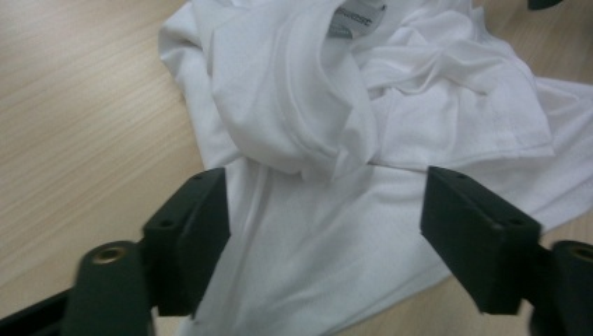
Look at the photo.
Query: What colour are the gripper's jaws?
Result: Black or very dark
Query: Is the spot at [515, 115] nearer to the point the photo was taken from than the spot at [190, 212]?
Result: No.
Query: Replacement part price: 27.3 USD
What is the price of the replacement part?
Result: The replacement part costs 27.3 USD.
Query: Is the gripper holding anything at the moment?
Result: No, its jaws are open and nothing is gripped between them.
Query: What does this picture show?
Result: A crumpled white garment lies on a light wood-grain surface, with the two dark jaws of a gripper on either side of it.
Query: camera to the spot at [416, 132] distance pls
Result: About 0.144 m.
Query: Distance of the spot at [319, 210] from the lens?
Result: About 0.142 m.
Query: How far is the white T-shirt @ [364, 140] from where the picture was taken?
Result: About 0.135 m.
